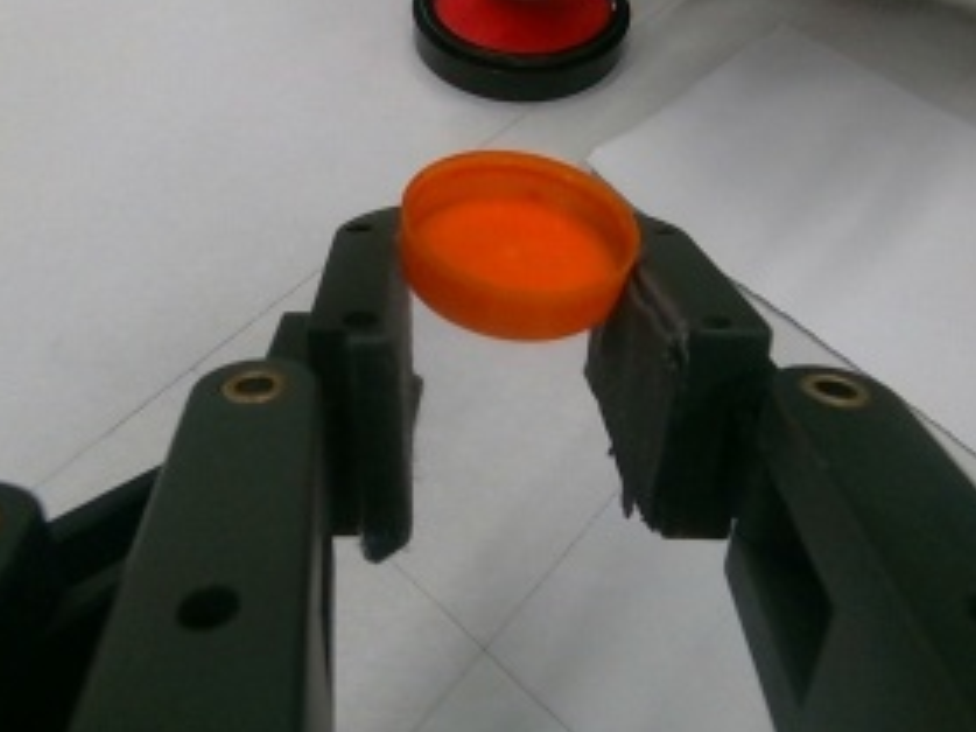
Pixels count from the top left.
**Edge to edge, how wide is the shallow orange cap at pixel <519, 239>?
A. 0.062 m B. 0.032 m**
B

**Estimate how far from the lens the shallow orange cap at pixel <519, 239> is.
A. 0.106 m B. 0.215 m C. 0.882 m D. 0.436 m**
A

